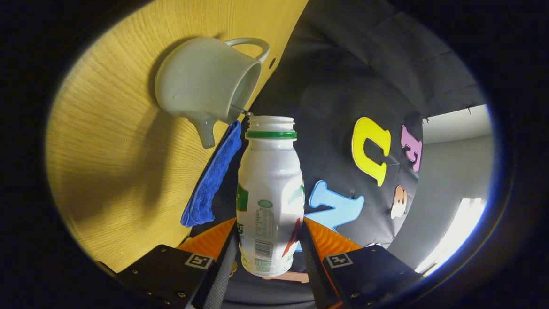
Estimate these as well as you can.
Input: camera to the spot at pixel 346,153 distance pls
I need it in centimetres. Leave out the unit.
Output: 56.4
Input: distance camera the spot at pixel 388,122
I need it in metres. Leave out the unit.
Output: 0.731
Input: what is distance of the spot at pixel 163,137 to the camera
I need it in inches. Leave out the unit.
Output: 4.4
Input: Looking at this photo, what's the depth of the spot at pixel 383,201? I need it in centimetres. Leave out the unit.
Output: 61.3
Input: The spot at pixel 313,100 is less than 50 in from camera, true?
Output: yep
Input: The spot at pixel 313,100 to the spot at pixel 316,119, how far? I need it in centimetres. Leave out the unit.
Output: 10.4
